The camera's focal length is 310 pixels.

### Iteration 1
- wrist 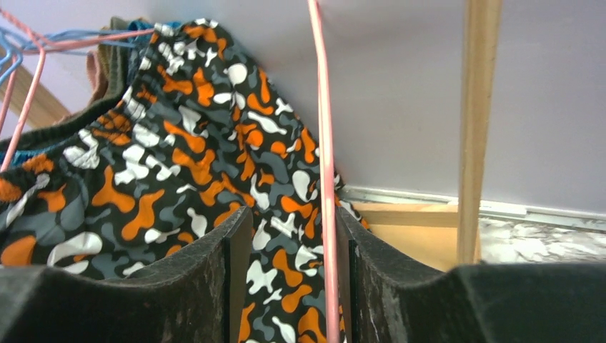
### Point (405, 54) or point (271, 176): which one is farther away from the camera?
point (271, 176)

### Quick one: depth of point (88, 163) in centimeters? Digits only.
30.6

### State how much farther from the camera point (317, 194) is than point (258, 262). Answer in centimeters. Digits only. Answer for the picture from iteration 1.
7.0


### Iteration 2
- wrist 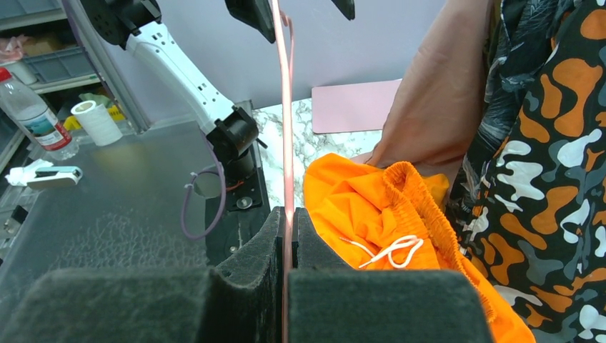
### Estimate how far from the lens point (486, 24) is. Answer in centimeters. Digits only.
39.3


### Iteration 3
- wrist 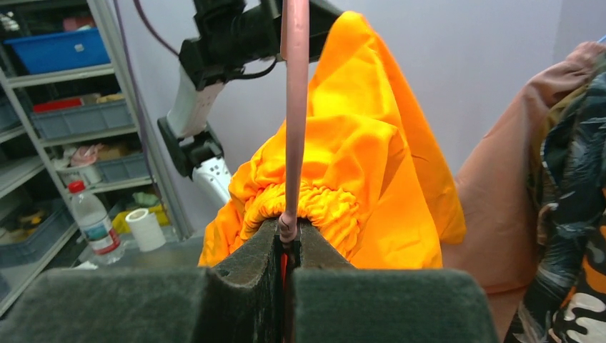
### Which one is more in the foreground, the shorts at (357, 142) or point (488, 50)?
shorts at (357, 142)

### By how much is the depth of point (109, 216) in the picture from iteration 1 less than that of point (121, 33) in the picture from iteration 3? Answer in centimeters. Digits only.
32.0

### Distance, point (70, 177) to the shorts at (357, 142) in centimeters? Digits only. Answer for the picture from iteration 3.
259.8

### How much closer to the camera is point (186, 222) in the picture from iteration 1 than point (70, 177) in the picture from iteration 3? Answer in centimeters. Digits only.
180.0

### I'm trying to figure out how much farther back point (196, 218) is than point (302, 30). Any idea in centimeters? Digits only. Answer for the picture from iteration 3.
78.1

